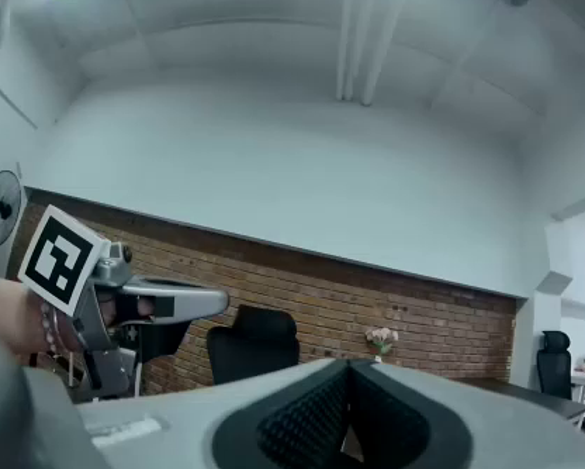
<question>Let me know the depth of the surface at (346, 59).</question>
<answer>4.3 ft</answer>
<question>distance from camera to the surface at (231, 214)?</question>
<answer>4.6 ft</answer>
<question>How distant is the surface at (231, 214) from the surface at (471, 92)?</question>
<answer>7.7 ft</answer>
